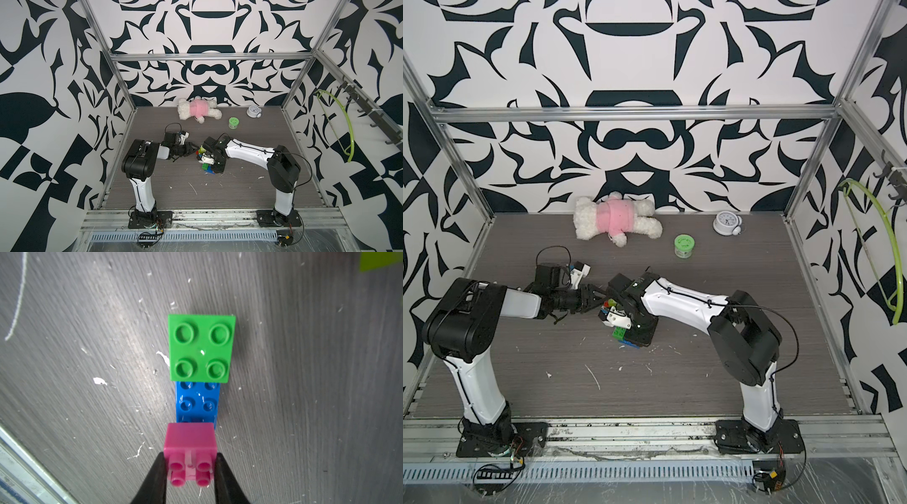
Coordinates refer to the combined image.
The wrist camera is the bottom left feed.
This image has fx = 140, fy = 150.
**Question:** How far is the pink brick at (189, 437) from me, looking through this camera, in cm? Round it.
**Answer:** 9 centimeters

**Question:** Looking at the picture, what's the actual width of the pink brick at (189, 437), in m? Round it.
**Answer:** 0.03 meters

